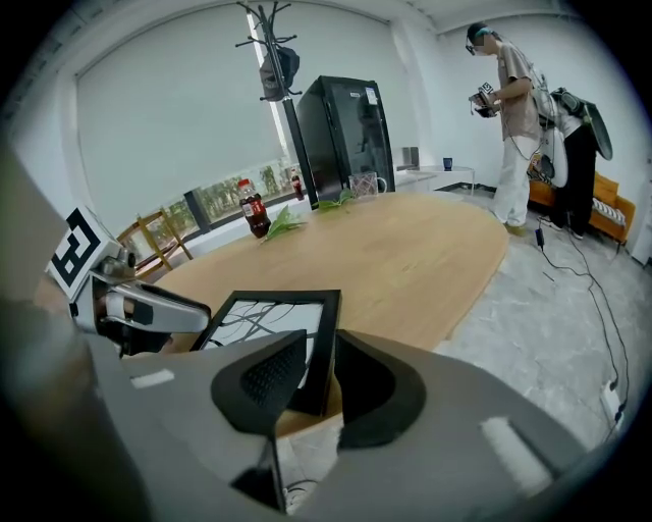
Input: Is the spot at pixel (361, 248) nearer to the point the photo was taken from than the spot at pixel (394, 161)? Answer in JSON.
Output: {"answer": true}
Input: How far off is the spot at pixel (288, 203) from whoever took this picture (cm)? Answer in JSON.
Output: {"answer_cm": 113.0}
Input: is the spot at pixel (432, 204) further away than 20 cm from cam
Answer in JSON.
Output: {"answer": true}
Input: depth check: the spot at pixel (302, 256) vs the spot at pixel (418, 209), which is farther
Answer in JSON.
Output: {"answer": "spot at pixel (418, 209)"}
